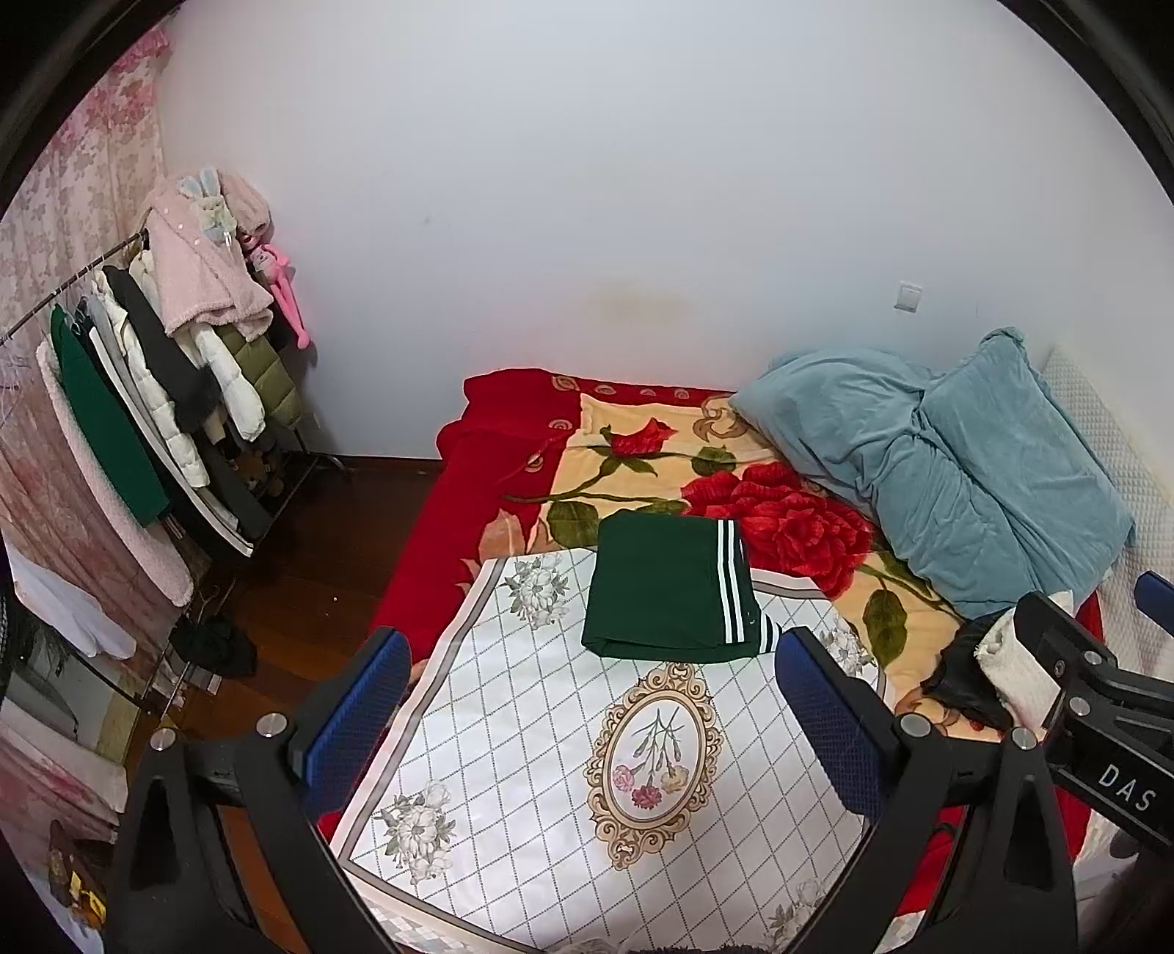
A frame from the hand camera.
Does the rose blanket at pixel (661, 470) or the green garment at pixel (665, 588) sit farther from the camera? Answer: the rose blanket
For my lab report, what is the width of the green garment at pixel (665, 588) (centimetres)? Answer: 32.5 centimetres
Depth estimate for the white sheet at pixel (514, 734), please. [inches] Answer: 26.5 inches
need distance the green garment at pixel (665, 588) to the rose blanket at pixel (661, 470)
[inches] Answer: 15.8 inches
